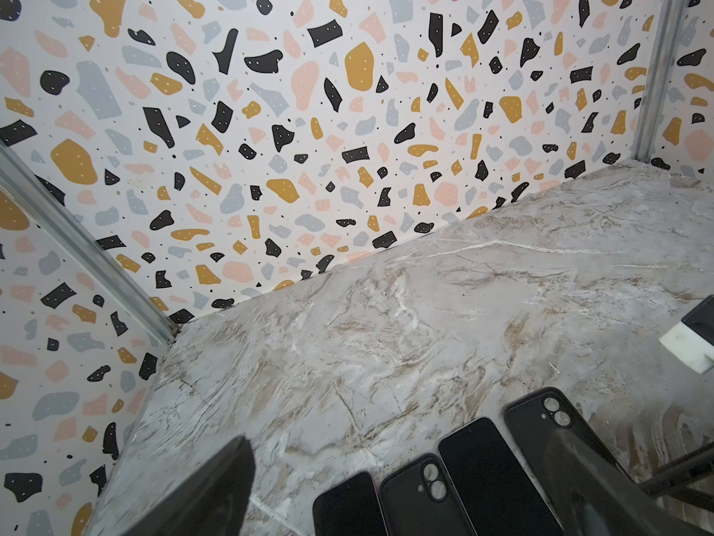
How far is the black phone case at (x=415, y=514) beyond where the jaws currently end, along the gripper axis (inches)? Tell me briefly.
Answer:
Roughly 4.3 inches ahead of the tips.
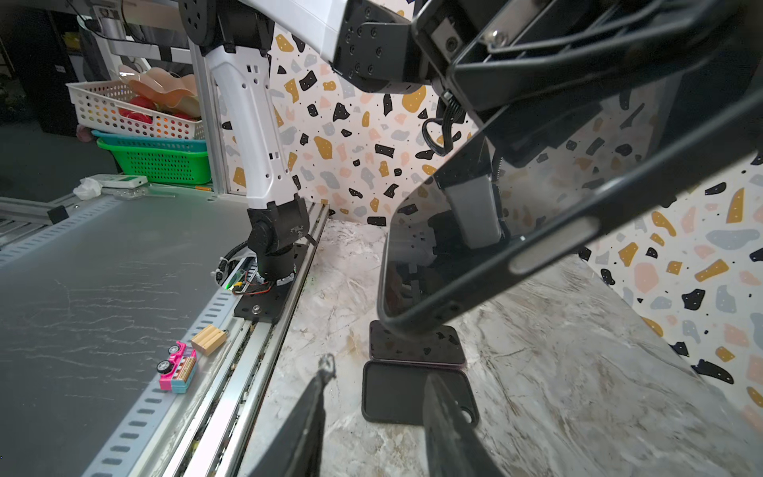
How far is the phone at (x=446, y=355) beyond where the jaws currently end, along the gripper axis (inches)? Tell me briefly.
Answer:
Roughly 8.8 inches ahead of the tips.
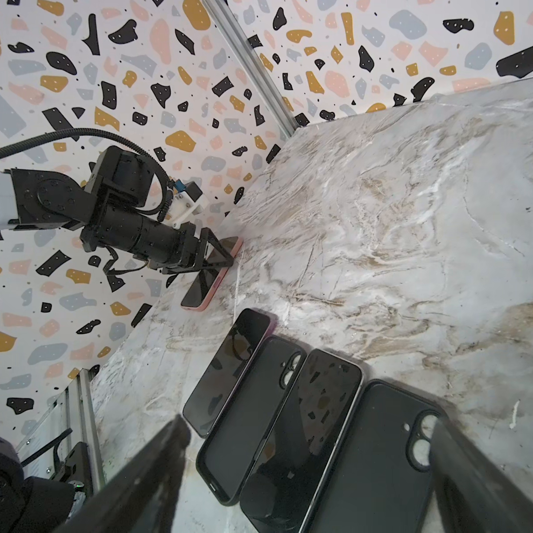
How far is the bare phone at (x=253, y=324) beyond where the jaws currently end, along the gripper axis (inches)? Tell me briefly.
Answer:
Roughly 10.0 inches ahead of the tips.
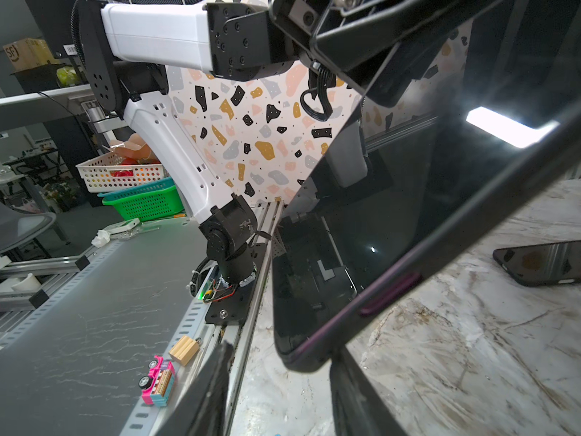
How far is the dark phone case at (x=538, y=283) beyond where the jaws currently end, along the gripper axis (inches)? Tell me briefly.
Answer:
Roughly 7.9 inches ahead of the tips.
